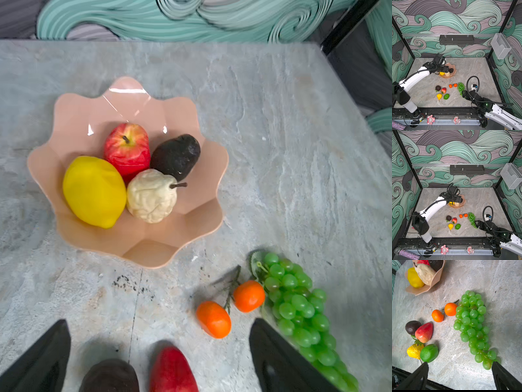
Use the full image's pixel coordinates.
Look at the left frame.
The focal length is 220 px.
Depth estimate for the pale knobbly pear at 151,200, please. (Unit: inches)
Approx. 9.9in.
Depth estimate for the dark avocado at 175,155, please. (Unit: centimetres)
Approx. 28.9cm.
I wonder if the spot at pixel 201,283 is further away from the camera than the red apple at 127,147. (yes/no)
Yes.
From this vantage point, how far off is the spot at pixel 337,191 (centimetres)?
Approx. 48.4cm.
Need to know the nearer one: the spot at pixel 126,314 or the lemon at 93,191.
The lemon at 93,191.
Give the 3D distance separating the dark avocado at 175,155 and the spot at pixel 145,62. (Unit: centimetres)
Approx. 25.4cm.
